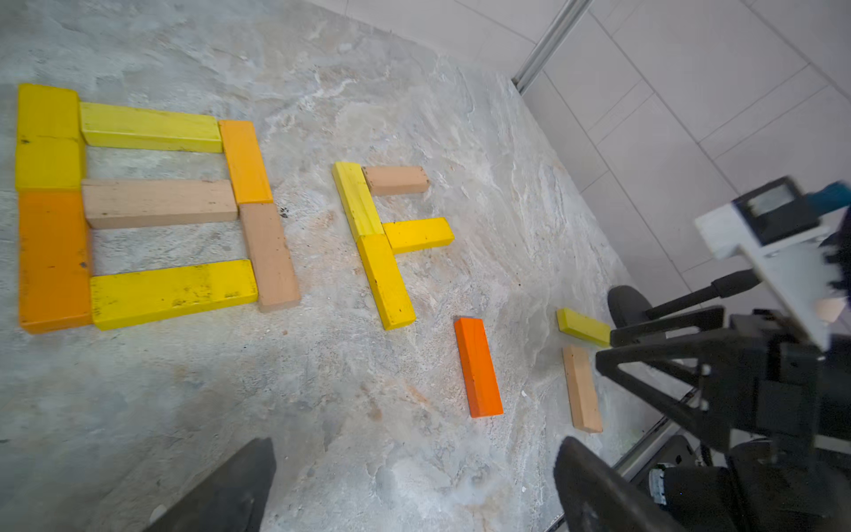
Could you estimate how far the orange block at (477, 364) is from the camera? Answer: 0.288 metres
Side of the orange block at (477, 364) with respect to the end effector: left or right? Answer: right
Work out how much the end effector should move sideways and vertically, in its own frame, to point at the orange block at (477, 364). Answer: 0.062 metres right, 0.112 metres down
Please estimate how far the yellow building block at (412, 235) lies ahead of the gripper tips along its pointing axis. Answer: 0.244 metres
